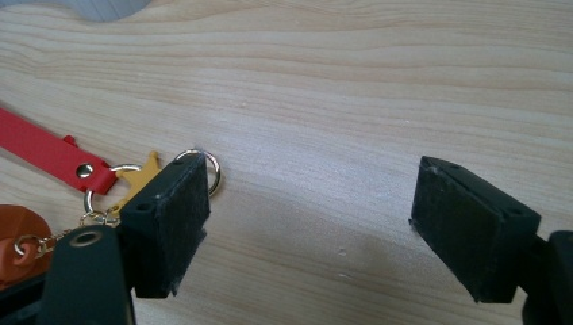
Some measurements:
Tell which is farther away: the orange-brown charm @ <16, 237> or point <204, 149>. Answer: Point <204, 149>
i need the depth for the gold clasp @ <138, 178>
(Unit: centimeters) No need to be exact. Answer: Around 13 cm
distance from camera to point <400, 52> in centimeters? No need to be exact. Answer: Around 16 cm
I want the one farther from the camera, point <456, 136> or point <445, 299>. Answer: Point <456, 136>
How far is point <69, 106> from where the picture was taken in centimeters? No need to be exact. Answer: Around 16 cm
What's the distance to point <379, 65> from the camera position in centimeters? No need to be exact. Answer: Around 16 cm
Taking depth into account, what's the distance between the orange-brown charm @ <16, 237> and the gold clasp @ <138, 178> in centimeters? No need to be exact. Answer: Around 5 cm
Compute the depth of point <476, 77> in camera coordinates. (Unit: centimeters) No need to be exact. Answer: Around 15 cm
